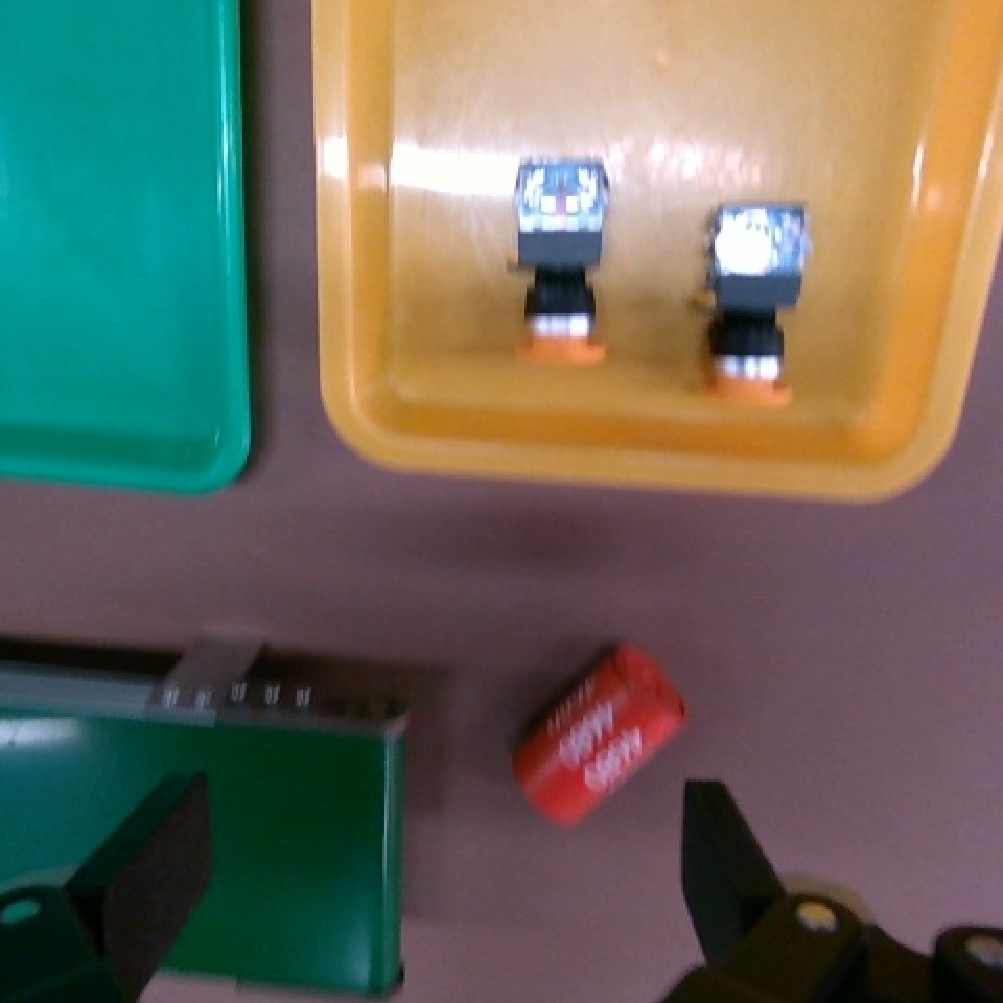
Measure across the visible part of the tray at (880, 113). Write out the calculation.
True size ~ 26.6 cm
Edge pixels: (320, 249), (995, 249)
Size in the image = 995 - 320 = 675 px
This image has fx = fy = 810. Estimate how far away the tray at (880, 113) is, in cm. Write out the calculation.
Distance from the camera = focal length * true size / size in the image = 810 * 26.6 / 675 = 31.9 cm
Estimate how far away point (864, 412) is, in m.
0.357
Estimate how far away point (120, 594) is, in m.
0.411
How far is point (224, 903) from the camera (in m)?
0.383
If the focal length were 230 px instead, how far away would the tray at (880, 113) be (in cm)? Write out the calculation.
Distance from the camera = focal length * true size / size in the image = 230 * 26.6 / 675 = 9.1 cm
